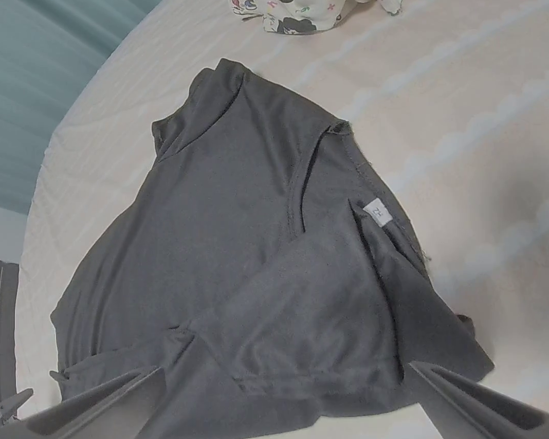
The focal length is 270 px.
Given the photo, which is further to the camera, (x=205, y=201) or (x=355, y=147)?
(x=205, y=201)

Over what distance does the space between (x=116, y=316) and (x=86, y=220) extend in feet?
0.829

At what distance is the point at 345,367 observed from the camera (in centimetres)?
15.1

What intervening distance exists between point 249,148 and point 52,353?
582 mm

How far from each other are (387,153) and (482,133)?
0.071 m

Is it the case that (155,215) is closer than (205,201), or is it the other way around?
(205,201)

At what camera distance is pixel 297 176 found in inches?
8.58

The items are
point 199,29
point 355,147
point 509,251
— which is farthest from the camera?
point 199,29

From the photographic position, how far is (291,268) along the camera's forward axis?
18.7 cm

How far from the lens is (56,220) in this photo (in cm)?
58.6

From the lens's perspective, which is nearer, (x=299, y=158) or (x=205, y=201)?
(x=299, y=158)

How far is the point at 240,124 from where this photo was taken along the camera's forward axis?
0.899 feet

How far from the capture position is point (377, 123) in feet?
0.656

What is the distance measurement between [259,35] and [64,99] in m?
1.629

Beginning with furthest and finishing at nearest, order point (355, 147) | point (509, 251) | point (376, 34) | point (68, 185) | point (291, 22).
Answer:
point (68, 185), point (291, 22), point (376, 34), point (355, 147), point (509, 251)

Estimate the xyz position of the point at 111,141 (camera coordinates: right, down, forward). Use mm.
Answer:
(-339, -166, 497)

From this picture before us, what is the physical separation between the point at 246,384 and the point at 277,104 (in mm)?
247

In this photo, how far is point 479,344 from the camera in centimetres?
12.2

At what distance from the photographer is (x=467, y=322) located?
0.124 meters

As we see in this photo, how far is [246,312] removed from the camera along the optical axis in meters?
0.196

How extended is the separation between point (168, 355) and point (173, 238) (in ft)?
0.404

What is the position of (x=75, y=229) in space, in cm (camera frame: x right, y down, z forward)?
(-41.5, 1.5, 47.8)

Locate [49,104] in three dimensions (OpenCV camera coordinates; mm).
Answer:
(-1360, -719, 1259)
